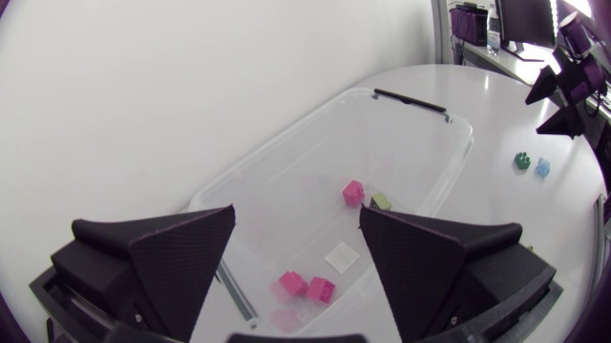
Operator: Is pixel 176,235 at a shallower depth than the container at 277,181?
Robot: yes
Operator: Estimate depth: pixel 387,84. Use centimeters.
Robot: Looks like 65.9cm.
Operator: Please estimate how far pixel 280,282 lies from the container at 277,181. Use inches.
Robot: About 5.6in, straight-line.
